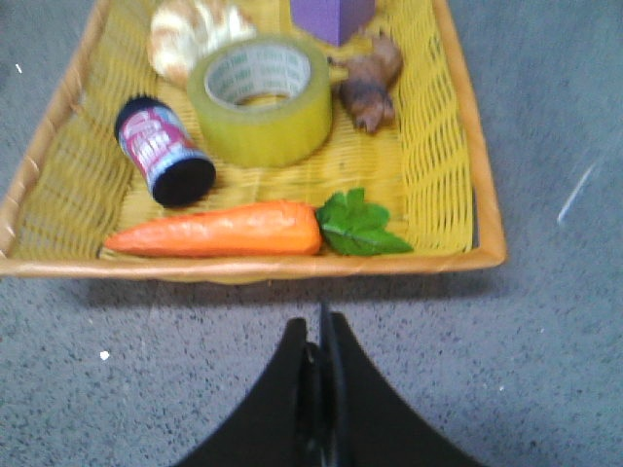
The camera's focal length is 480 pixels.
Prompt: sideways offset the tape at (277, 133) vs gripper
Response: Maybe 2.7 centimeters left.

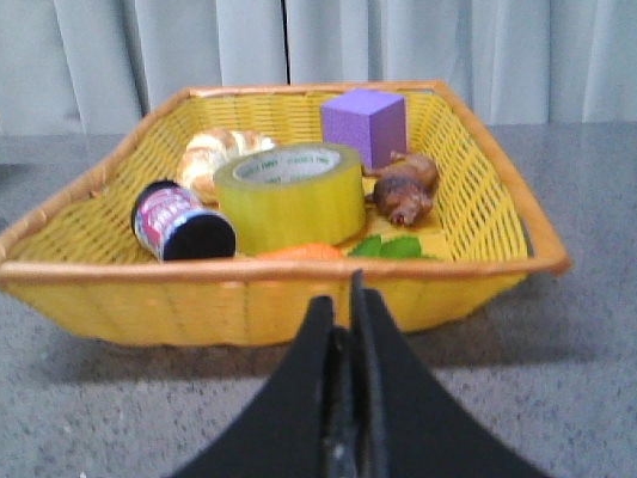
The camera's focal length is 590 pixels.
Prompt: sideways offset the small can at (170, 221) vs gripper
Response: Maybe 10.6 centimeters left.

